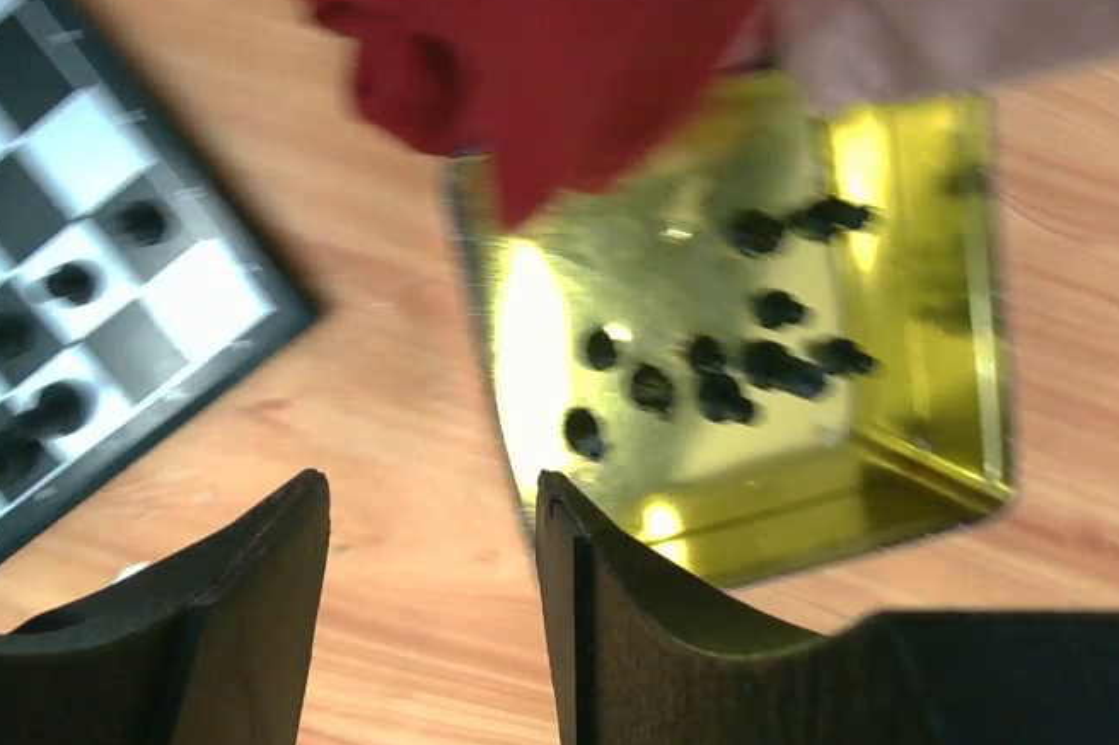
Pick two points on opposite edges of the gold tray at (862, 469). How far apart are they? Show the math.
Physical size ≈ 17.6 cm
Edges: (492, 384), (996, 275)
Size in pixels = √((996 - 492)² + (384 - 275)²) = 516 px
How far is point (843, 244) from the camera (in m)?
0.28
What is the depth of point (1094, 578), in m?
0.33
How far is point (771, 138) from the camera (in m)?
0.28
